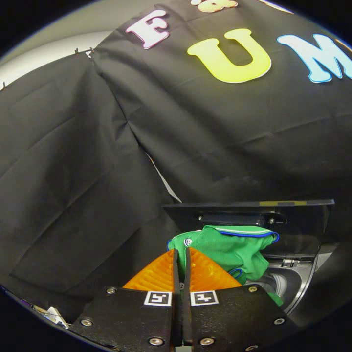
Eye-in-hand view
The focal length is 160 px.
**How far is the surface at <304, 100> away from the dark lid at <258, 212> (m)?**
0.602

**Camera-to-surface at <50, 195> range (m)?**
0.545

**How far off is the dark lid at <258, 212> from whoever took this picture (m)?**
0.244

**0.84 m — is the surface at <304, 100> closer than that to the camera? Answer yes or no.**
Yes

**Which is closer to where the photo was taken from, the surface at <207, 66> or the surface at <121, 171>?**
surface at <207, 66>

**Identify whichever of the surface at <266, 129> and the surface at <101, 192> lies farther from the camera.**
surface at <101, 192>

